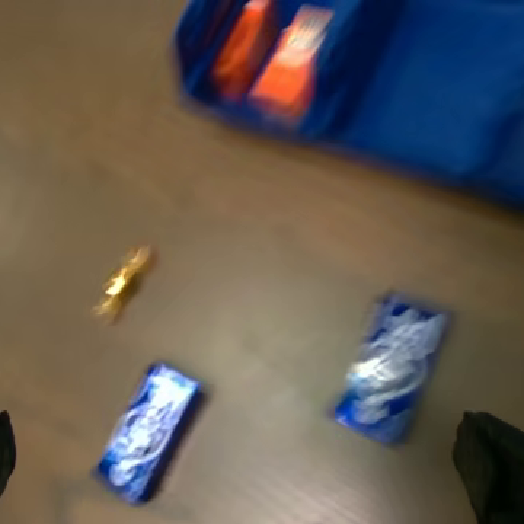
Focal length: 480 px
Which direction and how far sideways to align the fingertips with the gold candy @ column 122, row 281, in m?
0.087m left

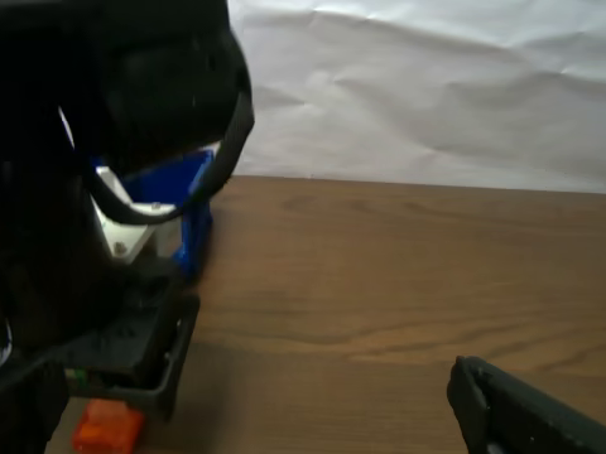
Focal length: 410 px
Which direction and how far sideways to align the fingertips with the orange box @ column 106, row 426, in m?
0.095m left

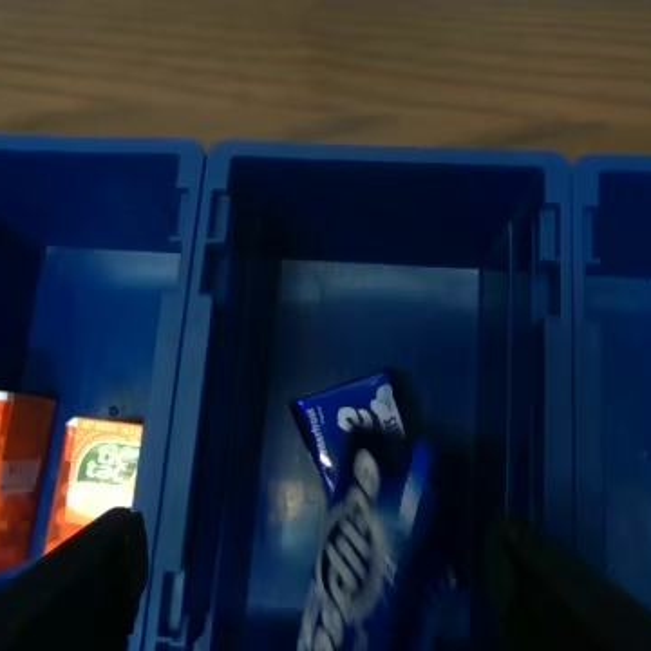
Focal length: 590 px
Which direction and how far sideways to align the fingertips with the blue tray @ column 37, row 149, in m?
0.087m left

